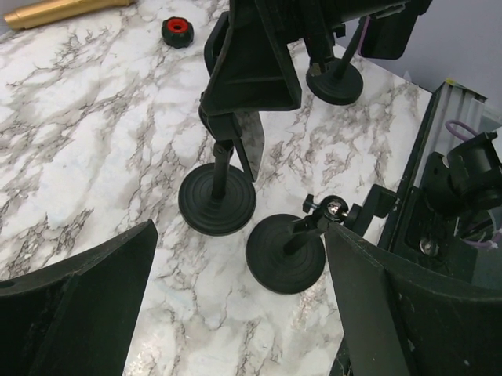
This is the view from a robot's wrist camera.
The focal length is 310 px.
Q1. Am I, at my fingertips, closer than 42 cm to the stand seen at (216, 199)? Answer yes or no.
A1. yes

